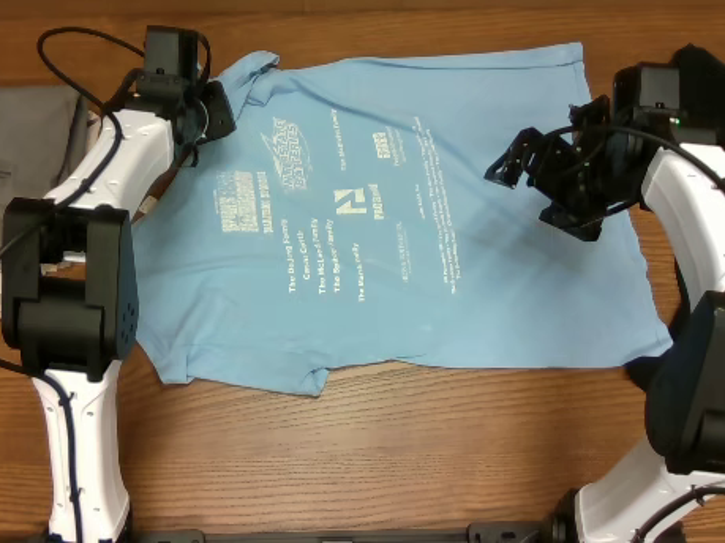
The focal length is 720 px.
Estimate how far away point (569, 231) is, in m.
0.84
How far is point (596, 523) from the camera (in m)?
0.65
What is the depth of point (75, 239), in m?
0.58
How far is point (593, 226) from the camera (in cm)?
79.3
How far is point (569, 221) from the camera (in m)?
0.80
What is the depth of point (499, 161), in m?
0.83
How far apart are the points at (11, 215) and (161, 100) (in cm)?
23.3
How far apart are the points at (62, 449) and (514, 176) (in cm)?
53.2
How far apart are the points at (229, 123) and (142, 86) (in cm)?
14.7
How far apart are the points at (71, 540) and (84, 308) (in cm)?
24.8
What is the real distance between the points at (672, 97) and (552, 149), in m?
0.13
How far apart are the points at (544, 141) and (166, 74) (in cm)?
41.4
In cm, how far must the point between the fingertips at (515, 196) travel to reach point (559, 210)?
9.1
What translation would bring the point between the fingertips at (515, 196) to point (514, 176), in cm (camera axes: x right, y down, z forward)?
-2.8, -1.5, -8.9
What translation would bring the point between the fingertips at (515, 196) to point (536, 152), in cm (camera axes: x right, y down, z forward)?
-0.3, -4.1, -8.6
